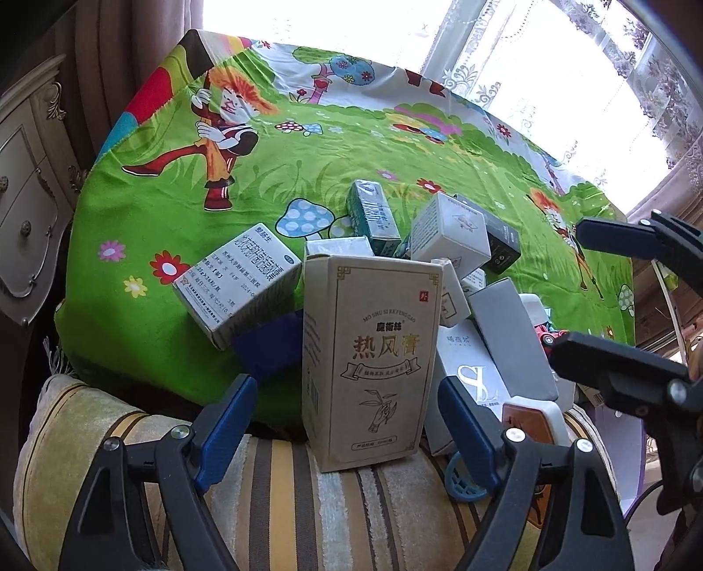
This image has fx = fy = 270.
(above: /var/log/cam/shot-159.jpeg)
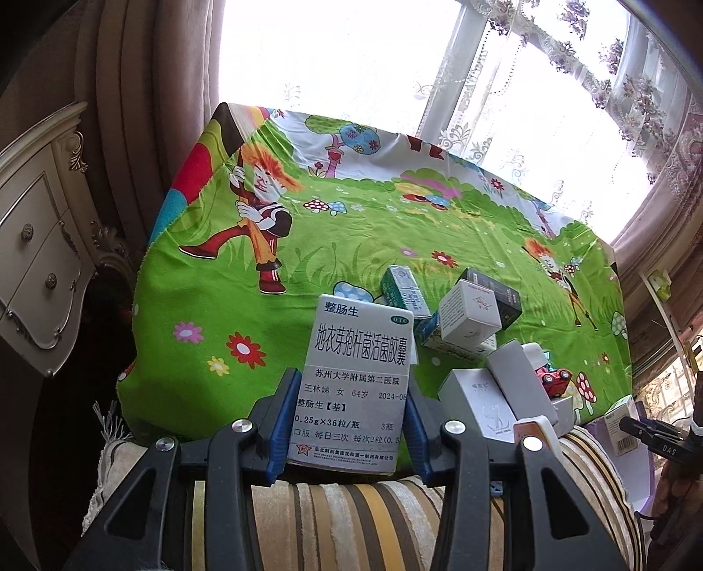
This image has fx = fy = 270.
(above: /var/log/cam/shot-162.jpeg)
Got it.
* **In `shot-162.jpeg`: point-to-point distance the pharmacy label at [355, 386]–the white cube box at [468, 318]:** 13.9 cm
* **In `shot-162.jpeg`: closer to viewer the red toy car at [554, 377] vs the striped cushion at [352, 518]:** the striped cushion
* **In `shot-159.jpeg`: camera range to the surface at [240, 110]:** 27.4 cm
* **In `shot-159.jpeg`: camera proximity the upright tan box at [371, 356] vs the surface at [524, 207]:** the upright tan box at [371, 356]
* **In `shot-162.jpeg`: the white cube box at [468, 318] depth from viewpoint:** 20.0 cm
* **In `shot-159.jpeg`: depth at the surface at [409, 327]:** 10.9 cm
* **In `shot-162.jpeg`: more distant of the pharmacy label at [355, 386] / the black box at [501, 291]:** the black box
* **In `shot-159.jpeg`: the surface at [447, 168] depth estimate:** 34.4 cm
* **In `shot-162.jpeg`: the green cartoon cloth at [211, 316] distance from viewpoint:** 20.5 cm
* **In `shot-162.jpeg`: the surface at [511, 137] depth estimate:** 55.6 cm
